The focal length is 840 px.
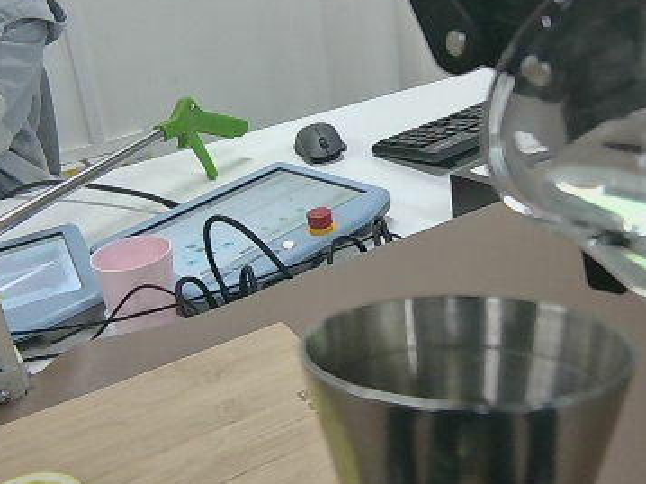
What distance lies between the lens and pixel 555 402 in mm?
115

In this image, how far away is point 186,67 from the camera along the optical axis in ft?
8.628

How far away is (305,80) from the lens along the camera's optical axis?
9.335 ft

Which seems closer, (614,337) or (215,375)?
(614,337)

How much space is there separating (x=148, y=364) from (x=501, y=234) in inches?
12.24

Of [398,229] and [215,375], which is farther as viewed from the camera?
[398,229]

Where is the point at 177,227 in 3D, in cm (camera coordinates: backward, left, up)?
(-99.3, 16.9, 1.7)

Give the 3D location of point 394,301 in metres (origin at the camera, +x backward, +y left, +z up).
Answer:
(-0.144, -0.012, -0.010)

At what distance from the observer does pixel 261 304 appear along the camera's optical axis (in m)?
0.645

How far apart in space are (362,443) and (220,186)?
991 mm

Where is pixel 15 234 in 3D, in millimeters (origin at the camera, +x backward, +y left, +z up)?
(-1042, 368, 10)

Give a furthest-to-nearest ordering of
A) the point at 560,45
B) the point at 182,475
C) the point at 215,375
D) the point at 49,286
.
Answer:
the point at 49,286, the point at 215,375, the point at 182,475, the point at 560,45

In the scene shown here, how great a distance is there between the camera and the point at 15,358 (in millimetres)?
556

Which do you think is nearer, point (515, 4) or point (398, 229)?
point (515, 4)

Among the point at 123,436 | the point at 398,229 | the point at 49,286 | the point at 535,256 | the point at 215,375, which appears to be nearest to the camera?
the point at 123,436

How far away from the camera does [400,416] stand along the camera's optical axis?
0.116 metres

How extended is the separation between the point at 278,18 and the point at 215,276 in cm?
211.5

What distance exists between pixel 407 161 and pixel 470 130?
0.365ft

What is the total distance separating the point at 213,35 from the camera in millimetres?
2639

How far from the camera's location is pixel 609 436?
5.60 inches

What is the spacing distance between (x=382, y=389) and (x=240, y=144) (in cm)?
121.3

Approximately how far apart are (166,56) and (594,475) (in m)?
2.551

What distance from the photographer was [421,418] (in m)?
0.117
